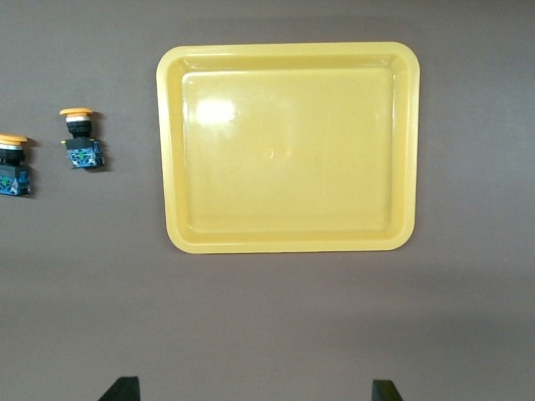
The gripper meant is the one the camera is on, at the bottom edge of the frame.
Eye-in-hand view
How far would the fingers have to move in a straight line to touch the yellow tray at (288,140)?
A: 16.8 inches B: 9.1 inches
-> A: 16.8 inches
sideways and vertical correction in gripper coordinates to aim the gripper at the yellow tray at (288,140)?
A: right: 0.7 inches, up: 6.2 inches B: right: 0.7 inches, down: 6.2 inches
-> A: right: 0.7 inches, up: 6.2 inches
